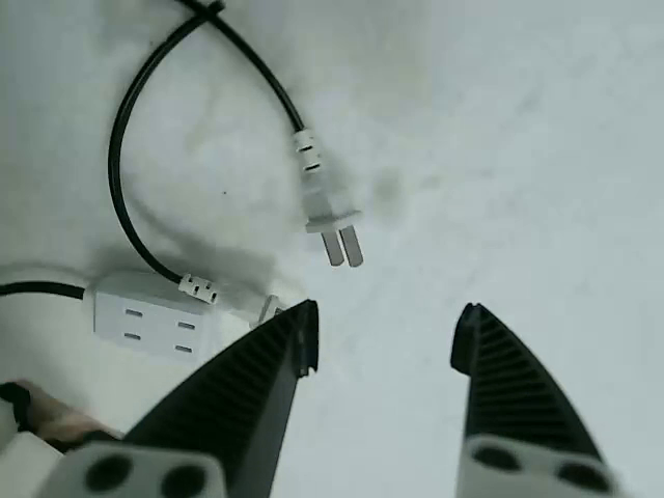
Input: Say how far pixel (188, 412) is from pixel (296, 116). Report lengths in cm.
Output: 11.4
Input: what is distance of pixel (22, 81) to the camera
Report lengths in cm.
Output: 17.1
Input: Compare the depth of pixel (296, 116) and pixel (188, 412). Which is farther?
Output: pixel (296, 116)
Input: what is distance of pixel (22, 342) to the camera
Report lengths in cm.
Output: 22.2
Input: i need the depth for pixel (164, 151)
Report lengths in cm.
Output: 18.1
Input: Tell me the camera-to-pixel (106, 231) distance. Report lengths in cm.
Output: 19.6
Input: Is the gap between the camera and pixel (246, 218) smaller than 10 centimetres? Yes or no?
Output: no
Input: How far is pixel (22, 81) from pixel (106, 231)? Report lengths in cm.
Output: 6.3
